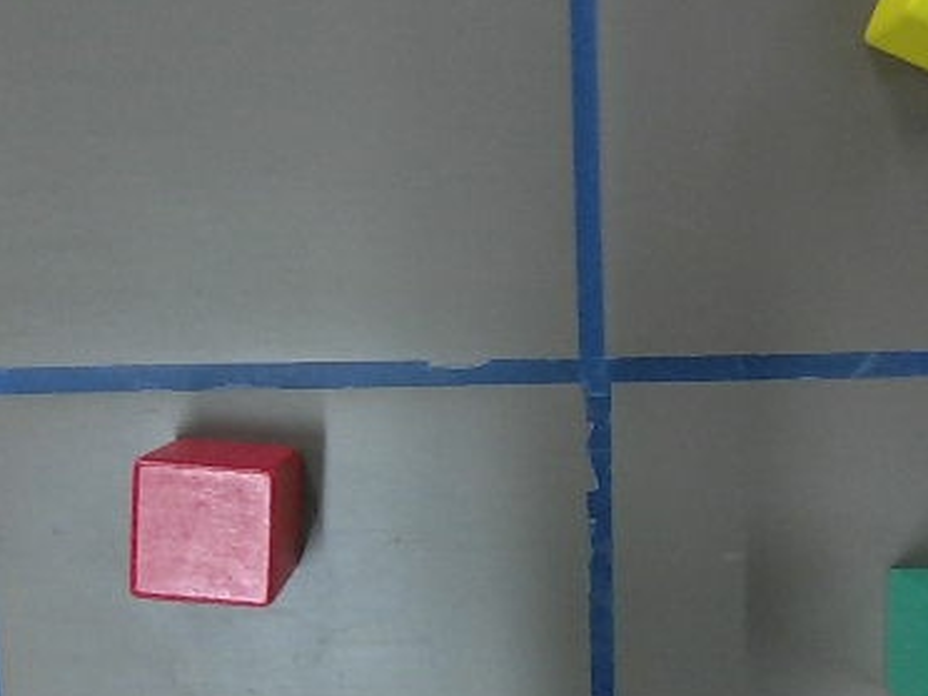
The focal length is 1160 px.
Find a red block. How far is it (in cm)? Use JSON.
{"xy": [220, 505], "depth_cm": 39.3}
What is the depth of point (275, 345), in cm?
43.7
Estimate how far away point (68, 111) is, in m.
0.42
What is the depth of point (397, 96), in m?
0.43
